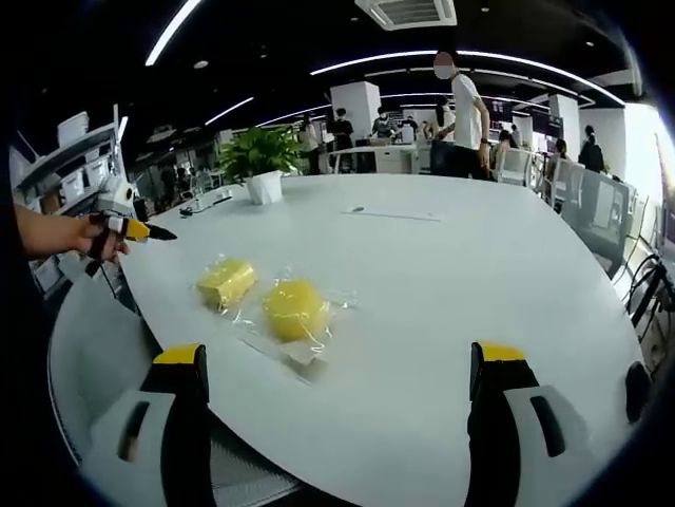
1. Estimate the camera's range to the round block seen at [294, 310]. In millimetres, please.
around 258 millimetres
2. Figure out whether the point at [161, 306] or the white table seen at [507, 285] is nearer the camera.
the white table seen at [507, 285]
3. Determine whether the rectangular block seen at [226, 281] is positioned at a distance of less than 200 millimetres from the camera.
no
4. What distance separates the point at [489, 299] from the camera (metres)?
around 0.264 metres
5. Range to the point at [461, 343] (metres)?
around 0.213 metres
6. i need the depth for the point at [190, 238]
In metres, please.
around 0.668 metres
